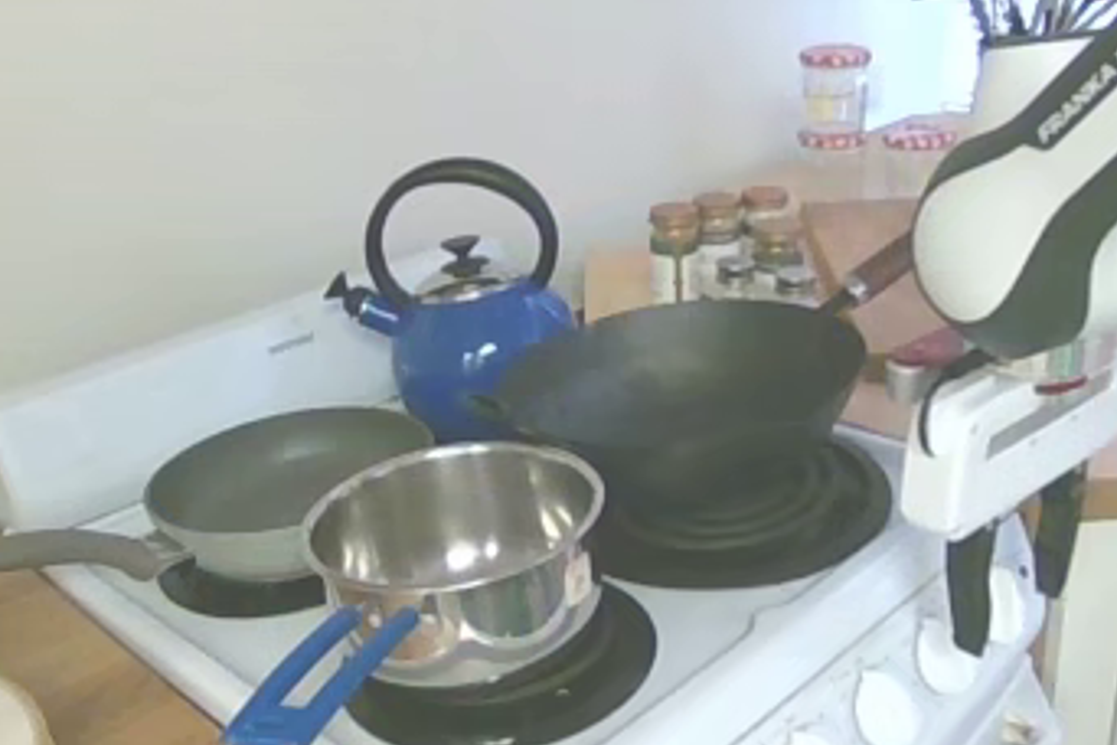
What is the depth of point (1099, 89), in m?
0.494
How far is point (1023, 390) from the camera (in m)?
0.691
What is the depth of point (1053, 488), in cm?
77.3
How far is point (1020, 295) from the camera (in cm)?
54.2
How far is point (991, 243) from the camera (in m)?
0.545
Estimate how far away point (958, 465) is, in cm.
66.5
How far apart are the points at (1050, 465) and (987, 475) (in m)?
0.065
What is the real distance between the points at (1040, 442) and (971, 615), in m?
0.112
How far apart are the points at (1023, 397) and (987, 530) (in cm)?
8.0
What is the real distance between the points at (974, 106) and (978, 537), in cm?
23.7
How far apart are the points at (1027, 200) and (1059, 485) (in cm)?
29.7
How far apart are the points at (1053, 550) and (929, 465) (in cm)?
16.6
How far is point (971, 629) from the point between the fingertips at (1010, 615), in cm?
4.2
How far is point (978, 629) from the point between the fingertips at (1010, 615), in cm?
4.3
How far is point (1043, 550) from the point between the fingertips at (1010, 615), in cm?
4.6
